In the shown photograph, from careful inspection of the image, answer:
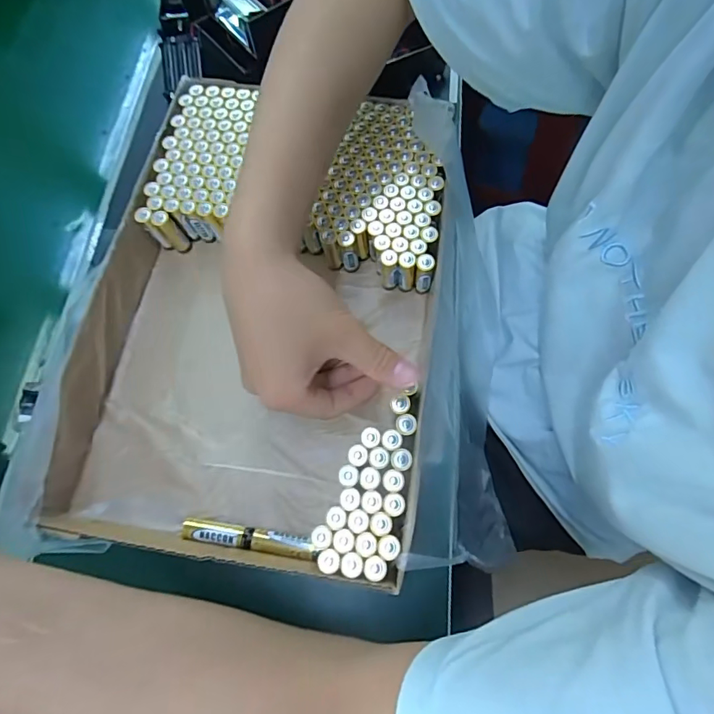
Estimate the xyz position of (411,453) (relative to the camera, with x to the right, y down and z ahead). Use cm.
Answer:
(3.7, 6.1, 30.7)

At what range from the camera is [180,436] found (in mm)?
368

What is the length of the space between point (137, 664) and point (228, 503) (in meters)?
0.114

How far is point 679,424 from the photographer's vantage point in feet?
0.764

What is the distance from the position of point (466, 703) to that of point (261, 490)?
0.633 ft

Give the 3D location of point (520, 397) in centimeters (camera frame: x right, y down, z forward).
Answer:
(15.7, 3.6, 43.5)

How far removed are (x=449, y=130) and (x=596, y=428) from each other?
0.265 metres

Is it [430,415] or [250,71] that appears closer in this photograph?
[430,415]

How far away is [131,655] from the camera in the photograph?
256mm

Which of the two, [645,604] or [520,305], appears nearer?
[645,604]

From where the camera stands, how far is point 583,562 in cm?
46.9

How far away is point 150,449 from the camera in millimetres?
368

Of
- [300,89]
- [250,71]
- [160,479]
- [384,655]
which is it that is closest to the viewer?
[384,655]

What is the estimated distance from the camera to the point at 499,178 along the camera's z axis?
1080 mm

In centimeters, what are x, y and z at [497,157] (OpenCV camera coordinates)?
(34.1, -48.2, 105.2)

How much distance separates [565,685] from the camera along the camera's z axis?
7.58 inches

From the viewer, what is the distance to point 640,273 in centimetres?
27.1

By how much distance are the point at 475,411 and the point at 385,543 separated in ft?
0.600

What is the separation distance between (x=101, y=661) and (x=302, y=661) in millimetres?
101

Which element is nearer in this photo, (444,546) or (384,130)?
(444,546)

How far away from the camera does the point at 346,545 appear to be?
0.295 m

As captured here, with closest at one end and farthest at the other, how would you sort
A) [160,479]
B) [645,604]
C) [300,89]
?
[645,604], [300,89], [160,479]

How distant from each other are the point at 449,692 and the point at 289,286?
213 mm
